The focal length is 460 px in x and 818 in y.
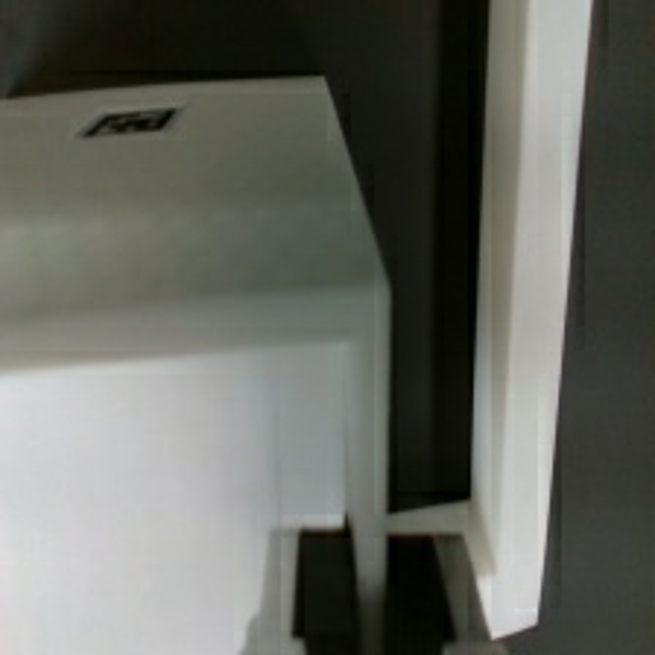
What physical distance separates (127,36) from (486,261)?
0.467 ft

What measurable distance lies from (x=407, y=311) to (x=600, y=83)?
0.289 ft

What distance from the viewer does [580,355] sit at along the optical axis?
0.670 ft

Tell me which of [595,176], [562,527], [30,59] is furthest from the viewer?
[562,527]

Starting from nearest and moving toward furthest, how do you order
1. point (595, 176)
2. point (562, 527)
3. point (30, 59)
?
1. point (30, 59)
2. point (595, 176)
3. point (562, 527)

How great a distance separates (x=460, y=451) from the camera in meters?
0.210

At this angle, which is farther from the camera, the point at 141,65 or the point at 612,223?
the point at 612,223

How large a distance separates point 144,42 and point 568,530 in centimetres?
22.1

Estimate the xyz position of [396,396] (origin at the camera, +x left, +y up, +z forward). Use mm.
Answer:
(-28, -18, 201)

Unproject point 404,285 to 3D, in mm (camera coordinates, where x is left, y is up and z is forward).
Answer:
(-30, 9, 190)

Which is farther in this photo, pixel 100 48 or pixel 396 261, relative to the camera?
pixel 396 261

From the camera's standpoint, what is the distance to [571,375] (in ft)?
0.677

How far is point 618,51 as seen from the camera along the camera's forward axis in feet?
0.579

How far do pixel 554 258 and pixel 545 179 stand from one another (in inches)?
0.66

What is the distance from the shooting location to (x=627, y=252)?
0.196 m

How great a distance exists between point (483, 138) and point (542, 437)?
0.068m

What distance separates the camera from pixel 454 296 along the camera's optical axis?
0.193 metres

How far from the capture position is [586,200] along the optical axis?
189mm

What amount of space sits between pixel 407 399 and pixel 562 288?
67 mm

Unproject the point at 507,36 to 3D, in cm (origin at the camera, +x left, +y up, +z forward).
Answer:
(-6.2, 5.7, 16.4)

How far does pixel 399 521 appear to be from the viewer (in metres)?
0.212

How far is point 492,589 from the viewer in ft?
0.625
